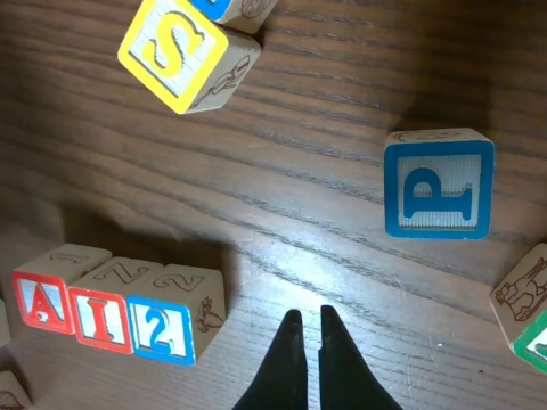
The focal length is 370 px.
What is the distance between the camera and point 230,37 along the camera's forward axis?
0.371ft

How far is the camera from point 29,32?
166 millimetres

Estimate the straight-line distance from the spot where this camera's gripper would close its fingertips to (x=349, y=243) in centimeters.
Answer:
6.3

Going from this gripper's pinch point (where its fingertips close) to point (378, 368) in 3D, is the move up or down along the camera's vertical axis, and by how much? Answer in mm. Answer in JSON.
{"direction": "down", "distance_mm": 39}

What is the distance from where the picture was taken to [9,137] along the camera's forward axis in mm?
188

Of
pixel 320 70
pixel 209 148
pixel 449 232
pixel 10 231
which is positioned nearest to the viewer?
pixel 449 232

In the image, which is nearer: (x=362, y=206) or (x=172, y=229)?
(x=362, y=206)

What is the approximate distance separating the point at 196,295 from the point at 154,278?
0.086 feet

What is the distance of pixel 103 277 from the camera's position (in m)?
0.170

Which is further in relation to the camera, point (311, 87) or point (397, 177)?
point (311, 87)

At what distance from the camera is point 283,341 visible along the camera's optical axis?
0.074m

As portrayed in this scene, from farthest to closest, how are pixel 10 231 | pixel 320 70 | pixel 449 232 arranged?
pixel 10 231
pixel 320 70
pixel 449 232

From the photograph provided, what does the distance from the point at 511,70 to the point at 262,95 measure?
0.086m

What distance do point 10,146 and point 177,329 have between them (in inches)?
4.96

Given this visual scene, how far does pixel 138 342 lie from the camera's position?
6.33 inches

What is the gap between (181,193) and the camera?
167 millimetres

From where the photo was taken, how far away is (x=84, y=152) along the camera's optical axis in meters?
0.177

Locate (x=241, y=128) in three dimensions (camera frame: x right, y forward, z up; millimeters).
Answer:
(-13, 149, 31)

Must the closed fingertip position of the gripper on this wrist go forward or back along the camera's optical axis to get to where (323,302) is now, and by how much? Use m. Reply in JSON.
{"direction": "forward", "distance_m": 0.067}

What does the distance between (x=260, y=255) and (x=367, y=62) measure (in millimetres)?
90

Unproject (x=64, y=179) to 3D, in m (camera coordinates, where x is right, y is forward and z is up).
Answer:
(-0.101, 0.186, 0.012)

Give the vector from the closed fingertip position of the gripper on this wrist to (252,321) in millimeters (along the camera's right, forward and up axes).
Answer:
(-16, 82, -21)

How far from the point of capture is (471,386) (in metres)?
0.151

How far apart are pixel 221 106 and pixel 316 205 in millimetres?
54

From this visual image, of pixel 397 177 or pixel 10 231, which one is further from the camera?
pixel 10 231

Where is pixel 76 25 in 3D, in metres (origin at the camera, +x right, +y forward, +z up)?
(-0.081, 0.158, 0.075)

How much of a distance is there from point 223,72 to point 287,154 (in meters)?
0.040
